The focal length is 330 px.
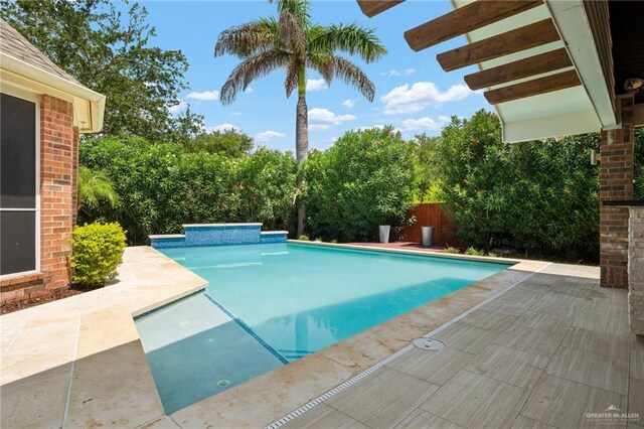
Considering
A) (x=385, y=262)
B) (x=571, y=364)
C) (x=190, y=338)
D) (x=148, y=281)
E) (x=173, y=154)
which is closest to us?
(x=571, y=364)

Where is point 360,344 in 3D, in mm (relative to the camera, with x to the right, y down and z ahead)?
(359, 1208, 3082)

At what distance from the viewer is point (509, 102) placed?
4988 mm

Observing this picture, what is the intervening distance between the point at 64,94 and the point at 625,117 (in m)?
8.18

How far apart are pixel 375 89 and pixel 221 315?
13.2 metres

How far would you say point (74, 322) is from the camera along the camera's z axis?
12.2ft

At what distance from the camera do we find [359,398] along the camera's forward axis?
2.19m

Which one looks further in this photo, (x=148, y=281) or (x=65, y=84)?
(x=148, y=281)

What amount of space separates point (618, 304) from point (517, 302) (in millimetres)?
1187

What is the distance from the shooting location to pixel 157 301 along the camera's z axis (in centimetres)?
465

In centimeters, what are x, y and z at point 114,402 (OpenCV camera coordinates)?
(-137, 124, 219)

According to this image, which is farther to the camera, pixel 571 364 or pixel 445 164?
pixel 445 164

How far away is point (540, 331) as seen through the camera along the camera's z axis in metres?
3.40

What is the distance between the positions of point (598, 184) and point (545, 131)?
3.42m

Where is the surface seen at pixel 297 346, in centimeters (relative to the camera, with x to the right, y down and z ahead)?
(-29, 153, 385)

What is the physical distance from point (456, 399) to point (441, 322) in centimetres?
157

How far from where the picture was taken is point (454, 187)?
10320 millimetres

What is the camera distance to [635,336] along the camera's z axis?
10.4ft

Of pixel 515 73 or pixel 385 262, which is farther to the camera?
pixel 385 262

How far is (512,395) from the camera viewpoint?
223 cm

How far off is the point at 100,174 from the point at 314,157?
26.7 ft

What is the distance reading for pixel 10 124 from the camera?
4230 mm

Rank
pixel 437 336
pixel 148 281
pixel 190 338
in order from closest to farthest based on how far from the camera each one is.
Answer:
1. pixel 437 336
2. pixel 190 338
3. pixel 148 281
